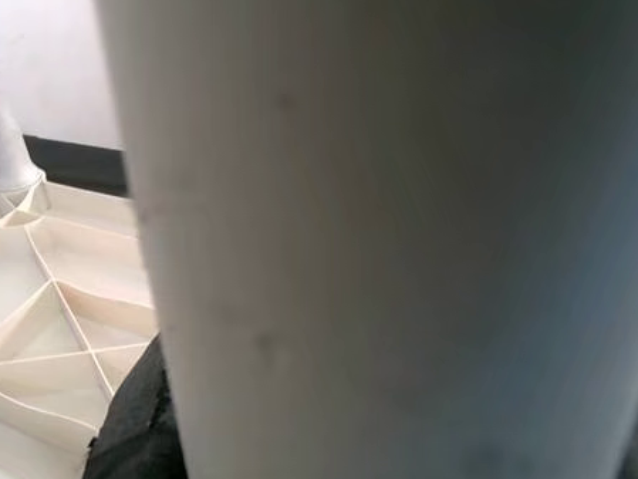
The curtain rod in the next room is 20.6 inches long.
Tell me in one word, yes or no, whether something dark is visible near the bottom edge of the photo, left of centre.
Yes
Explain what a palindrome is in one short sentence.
A palindrome is a word or phrase that reads the same forwards and backwards.
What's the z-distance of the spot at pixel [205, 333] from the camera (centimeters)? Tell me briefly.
The depth is 6.0cm.
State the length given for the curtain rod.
20.6 inches
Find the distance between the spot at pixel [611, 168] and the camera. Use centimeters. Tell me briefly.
About 4.7cm.
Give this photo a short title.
Pale Column Blocking the View
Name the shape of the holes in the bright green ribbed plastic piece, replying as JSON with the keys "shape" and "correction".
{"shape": null, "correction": "The ribbed plastic piece is cream, not bright green, and it has rib-walled compartments rather than clear holes."}
